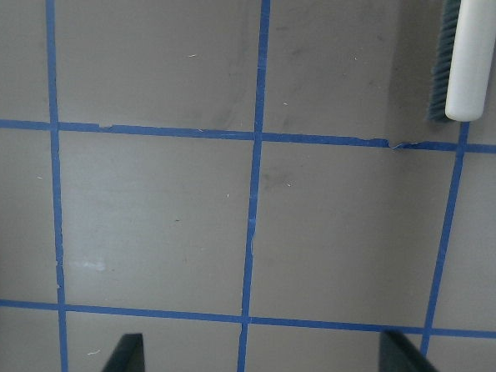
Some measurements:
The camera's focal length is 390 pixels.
1. How should the TCP move, along its own three axes, to reach the brush handle near (476, 22)? [cm] Format: JSON Count left and up and forward as positive.
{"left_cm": -22.1, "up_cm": 20.6, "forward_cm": 23.3}
